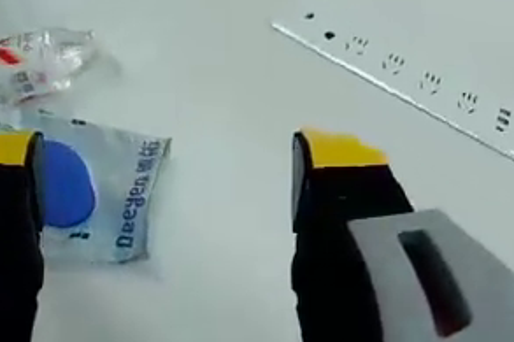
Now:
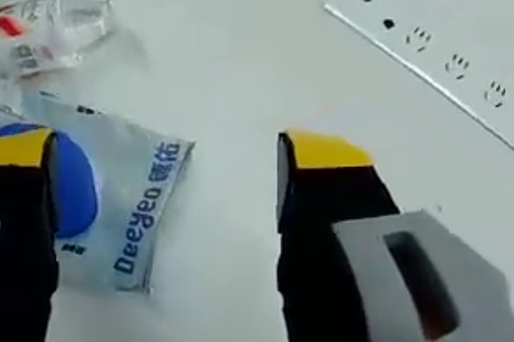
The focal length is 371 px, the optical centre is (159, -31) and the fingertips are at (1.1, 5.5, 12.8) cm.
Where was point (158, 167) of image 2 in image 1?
[143, 161]
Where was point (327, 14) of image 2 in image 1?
[275, 32]
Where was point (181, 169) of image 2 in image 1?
[162, 161]
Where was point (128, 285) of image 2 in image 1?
[128, 256]
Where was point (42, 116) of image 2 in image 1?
[41, 130]
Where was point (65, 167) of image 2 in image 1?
[65, 169]
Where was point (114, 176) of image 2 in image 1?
[107, 172]
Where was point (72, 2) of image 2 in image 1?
[60, 35]
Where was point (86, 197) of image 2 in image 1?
[84, 193]
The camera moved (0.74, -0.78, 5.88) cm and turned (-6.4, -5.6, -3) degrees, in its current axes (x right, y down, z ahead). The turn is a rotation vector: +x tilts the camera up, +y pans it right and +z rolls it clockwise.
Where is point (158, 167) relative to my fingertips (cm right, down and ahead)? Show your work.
Same point in image 1: (143, 161)
Lens distortion: noticeable, but triangulation still works here
Without the rotation = (143, 161) rotated by (6.4, 5.6, 3) degrees = (171, 111)
Disparity in y = 111 - 167 = -56 px
Pixels from centre = 111 - (-31) = 142 px
Depth = (focal length × move down - pixels from centre × move ahead) / disparity = (371 × (-0.78) - 142 × 5.88) / (-56) = (-289.38 - 834.96) / (-56) = -1124.34 / (-56) = 20.1 cm
Right of the camera ≈ -0.1 cm
Down from the camera ≈ 12.0 cm
Offset = (right, down, depth) - fingertips = (-0.1, 12.0, 20.1) - (1.1, 5.5, 12.8) = (-1.2, 6.5, 7.3) cm
Between the fingers? no
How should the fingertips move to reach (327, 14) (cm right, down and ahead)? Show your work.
Same point in image 1: (275, 32)
Lens distortion: too large to triangulate
Depth ≈ 28.6 cm
Right of the camera ≈ 14.0 cm
Down from the camera ≈ 3.8 cm
Offset = (right, down, depth) - fingertips = (14.0, 3.8, 28.6) - (1.1, 5.5, 12.8) = (12.9, -1.7, 15.8) cm
Between the fingers? no
